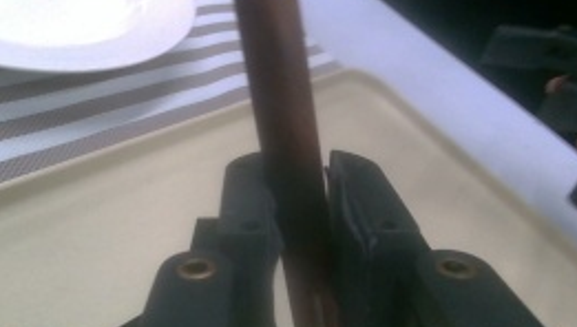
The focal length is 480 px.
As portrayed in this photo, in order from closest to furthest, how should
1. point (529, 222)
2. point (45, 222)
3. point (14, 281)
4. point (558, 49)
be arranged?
1. point (14, 281)
2. point (45, 222)
3. point (558, 49)
4. point (529, 222)

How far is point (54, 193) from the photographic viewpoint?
20.0 cm

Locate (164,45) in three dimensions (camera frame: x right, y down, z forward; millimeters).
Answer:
(-69, -65, 261)

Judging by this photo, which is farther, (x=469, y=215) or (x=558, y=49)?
(x=469, y=215)

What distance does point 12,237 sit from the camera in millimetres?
180

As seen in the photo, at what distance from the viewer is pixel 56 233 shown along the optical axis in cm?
19.0

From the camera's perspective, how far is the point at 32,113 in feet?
0.746

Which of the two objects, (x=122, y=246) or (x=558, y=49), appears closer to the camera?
(x=122, y=246)

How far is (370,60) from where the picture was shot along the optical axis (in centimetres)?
46.4

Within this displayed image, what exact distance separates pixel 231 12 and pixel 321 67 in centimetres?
8.9

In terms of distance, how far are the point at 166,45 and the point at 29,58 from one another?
2.95 inches

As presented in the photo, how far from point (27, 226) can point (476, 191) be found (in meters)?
0.315

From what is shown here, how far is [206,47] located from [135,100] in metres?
0.092

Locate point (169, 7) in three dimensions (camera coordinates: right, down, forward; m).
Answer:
(-0.076, -0.098, 0.297)

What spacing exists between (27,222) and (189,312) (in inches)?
6.25

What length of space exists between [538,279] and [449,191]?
0.269 feet

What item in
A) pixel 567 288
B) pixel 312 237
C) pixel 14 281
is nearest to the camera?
pixel 312 237

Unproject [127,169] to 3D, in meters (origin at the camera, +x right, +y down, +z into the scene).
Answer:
(-0.079, 0.003, 0.229)

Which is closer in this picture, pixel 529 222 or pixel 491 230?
pixel 491 230

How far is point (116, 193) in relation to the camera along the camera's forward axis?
0.712 feet

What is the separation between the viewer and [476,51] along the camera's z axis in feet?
2.180

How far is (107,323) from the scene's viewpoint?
0.176m

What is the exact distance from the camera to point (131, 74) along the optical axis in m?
0.284
